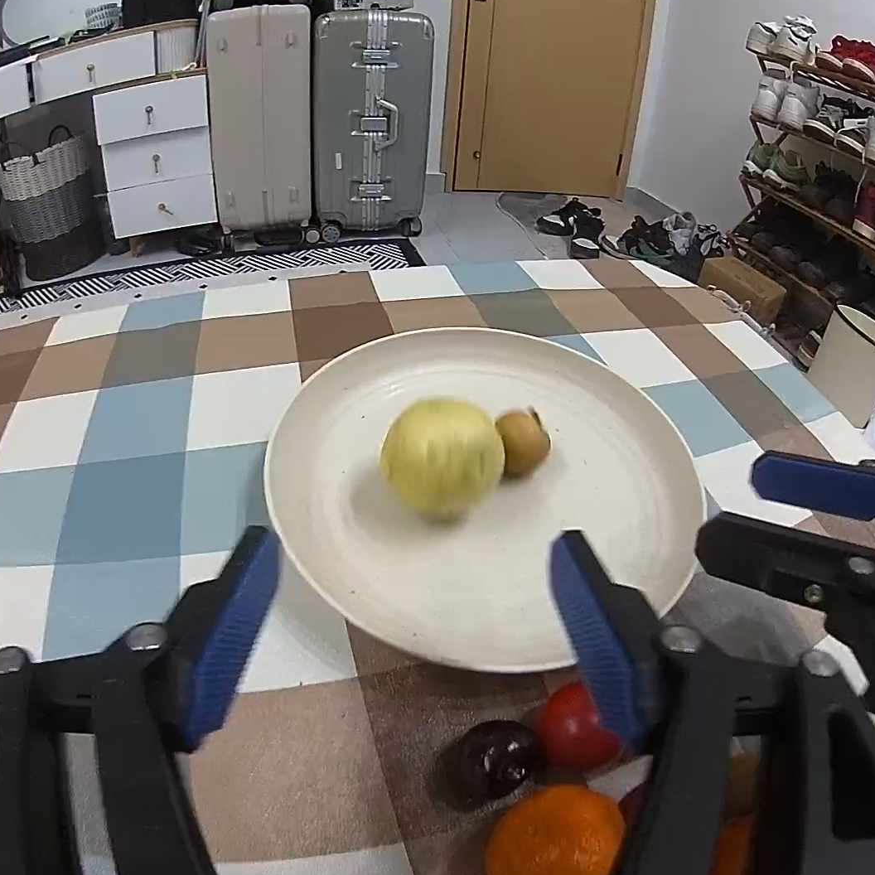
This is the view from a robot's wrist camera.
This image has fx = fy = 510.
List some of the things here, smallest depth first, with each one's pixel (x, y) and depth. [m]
- red tomato: [572, 734]; 0.127 m
- white round plate: [473, 592]; 0.191 m
- small brown fruit: [526, 443]; 0.228 m
- silver suitcase: [258, 58]; 1.108 m
- silver suitcase: [372, 84]; 1.218 m

